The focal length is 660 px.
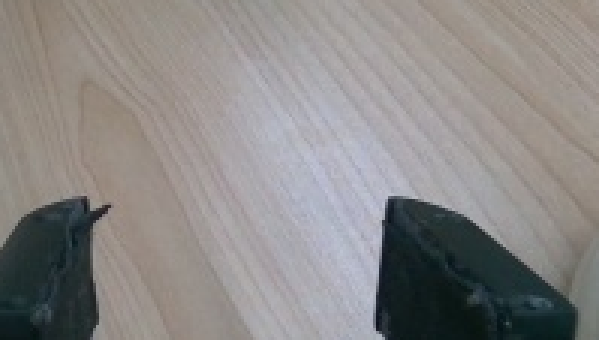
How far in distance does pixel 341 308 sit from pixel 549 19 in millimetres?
124

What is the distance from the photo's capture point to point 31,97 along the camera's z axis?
8.77 inches

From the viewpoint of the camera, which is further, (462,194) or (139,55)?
(139,55)

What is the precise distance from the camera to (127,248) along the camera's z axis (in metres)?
0.20

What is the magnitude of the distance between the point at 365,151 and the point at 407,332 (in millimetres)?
122

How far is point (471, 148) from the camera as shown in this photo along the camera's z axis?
0.700 feet

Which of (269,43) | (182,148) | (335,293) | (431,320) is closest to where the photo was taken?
(431,320)

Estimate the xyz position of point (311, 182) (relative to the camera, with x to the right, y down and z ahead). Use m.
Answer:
(0.003, 0.004, 0.207)

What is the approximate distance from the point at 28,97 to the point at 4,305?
17.3cm

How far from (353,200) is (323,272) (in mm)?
25

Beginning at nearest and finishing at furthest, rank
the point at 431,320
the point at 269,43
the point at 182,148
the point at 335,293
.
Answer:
1. the point at 431,320
2. the point at 335,293
3. the point at 182,148
4. the point at 269,43

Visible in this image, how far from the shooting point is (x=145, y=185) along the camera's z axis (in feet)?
0.68

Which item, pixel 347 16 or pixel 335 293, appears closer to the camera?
pixel 335 293

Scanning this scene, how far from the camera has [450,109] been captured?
22.1 centimetres

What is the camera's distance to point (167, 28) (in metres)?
0.24

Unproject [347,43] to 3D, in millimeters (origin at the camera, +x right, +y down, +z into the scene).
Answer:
(15, -43, 233)

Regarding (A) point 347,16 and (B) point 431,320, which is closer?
(B) point 431,320

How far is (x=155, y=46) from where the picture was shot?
233 millimetres

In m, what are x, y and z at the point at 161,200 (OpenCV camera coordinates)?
(-0.044, 0.009, 0.204)

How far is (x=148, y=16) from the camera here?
24.0cm

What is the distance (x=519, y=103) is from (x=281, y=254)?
90mm

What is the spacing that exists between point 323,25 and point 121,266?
0.360ft

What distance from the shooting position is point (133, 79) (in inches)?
8.91
